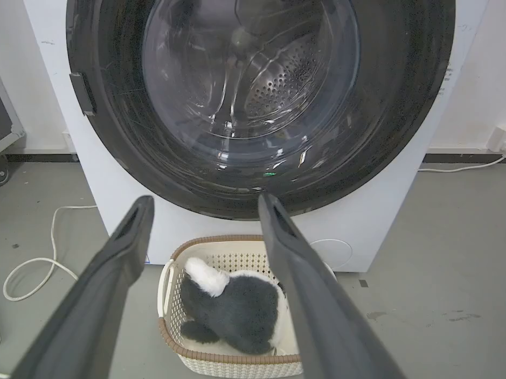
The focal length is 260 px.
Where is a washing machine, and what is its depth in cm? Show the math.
Location: (250, 97)
Opposite edges: (71, 135), (431, 135)
Size in the image = 431 - 71 = 360 px
Actual size: about 59.1 cm
Distance = focal length * actual size / size in the image = 260 * 59.1 / 360 = 42.7 cm
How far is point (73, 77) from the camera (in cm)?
35.7
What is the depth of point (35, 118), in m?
1.06
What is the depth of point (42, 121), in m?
1.06
